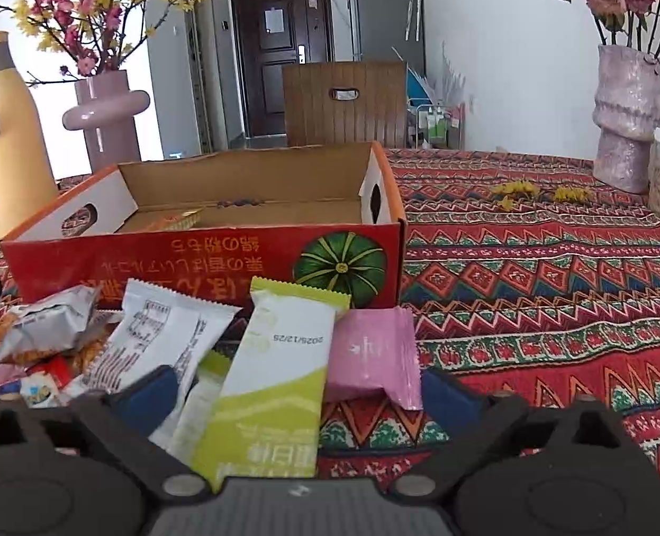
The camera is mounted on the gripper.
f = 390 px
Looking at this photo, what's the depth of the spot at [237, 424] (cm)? Roughly 14.2cm.
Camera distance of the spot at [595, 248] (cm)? Roughly 34.3cm.
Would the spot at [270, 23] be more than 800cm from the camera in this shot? No.
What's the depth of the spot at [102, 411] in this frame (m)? Roughly 0.073m.
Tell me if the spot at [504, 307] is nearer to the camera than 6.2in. No.
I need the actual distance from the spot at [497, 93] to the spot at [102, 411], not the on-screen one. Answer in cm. Roughly 170.4cm.
